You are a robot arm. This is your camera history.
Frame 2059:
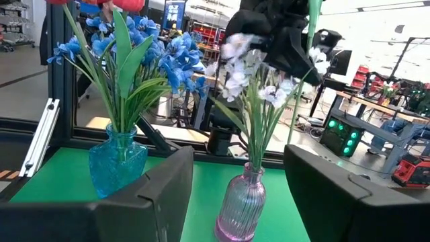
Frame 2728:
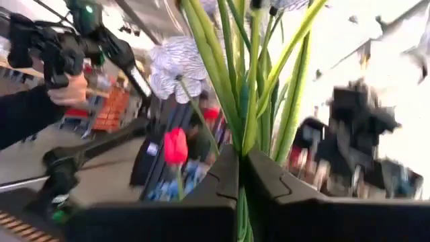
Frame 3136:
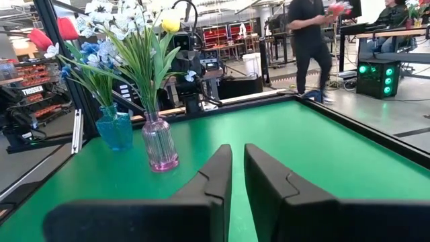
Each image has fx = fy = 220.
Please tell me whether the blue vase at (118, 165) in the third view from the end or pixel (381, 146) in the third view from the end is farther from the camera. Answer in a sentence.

That would be pixel (381, 146) in the third view from the end.

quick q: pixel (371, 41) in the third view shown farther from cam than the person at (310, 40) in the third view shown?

yes

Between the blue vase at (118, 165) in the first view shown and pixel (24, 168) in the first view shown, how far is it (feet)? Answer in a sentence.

The distance is about 0.6 feet.

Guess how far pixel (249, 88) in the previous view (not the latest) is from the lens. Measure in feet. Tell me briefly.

Depth: 0.3 feet.

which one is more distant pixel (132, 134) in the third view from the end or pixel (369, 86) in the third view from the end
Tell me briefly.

Farther: pixel (369, 86) in the third view from the end

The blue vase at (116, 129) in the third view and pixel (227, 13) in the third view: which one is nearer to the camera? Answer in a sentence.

The blue vase at (116, 129) in the third view is closer.

